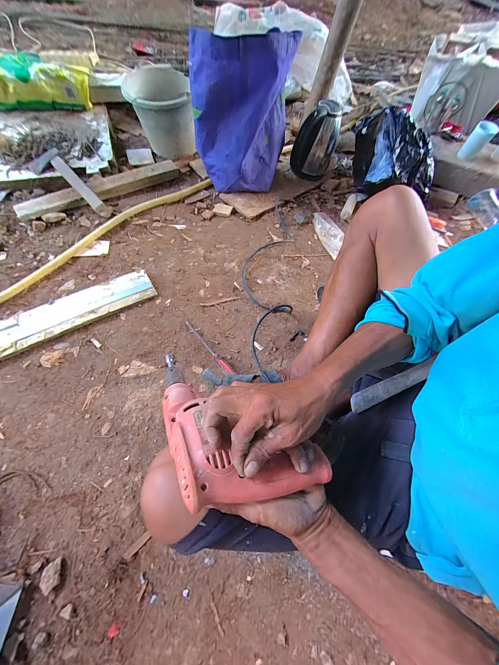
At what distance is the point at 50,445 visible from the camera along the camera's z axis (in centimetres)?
48.3

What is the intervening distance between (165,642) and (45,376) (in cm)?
54.3

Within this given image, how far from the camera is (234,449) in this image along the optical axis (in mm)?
240

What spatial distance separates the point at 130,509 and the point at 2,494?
248mm

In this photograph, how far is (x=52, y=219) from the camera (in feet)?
2.439

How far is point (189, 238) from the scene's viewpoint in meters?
0.767

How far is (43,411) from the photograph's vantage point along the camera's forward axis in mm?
511

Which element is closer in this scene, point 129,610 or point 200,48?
point 129,610

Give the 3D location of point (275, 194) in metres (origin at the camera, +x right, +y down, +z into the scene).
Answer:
(0.101, -0.541, 0.925)

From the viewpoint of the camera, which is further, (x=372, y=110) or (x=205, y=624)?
(x=372, y=110)

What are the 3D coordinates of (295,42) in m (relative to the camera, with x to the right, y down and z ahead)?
(0.132, -0.824, 0.671)

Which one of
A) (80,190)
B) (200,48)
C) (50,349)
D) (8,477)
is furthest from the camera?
(80,190)

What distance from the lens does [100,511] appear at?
1.445 feet

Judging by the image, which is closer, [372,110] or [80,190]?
[80,190]

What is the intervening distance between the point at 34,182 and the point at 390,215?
1.115 m

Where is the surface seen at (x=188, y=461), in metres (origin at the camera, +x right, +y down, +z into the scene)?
(-0.066, 0.139, 0.254)

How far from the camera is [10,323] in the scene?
56.1 cm

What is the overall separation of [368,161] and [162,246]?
3.081ft

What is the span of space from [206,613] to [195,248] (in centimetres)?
81.3

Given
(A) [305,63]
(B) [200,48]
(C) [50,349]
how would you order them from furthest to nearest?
1. (A) [305,63]
2. (B) [200,48]
3. (C) [50,349]

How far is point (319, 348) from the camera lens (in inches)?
19.38

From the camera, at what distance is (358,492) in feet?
1.110

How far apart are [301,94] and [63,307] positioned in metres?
1.630
